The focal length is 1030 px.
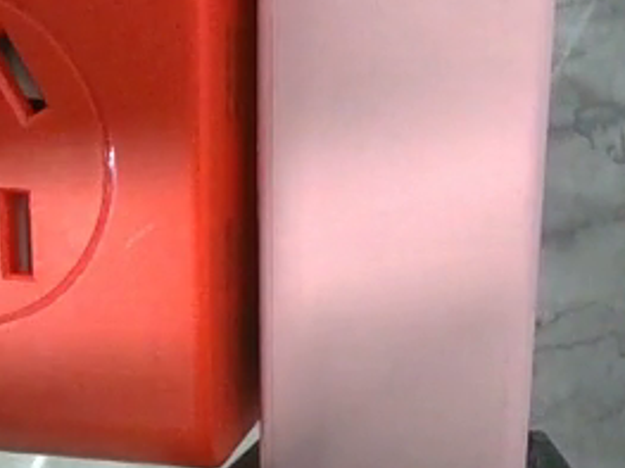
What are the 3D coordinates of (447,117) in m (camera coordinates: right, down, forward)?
(0.013, -0.011, 0.094)

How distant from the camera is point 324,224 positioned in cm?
9.8

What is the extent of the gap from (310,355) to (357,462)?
0.012 m

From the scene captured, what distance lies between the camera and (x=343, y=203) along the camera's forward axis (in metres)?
0.097

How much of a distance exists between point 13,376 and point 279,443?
2.6cm

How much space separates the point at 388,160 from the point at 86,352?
33mm

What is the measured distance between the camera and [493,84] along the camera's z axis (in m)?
0.093

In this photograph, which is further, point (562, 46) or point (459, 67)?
point (562, 46)

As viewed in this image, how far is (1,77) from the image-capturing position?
9.5 centimetres

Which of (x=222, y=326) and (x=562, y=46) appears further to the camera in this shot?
(x=562, y=46)

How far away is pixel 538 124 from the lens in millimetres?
94

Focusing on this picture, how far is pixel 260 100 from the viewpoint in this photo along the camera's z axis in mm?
97

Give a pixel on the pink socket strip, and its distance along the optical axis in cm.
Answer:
(395, 110), 9.5 cm

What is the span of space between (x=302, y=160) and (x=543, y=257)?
0.103 m

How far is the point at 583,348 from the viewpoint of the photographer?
183 mm

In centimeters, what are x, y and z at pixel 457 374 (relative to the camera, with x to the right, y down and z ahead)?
(1.4, 1.4, 9.9)

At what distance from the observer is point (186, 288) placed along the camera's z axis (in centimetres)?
9.5
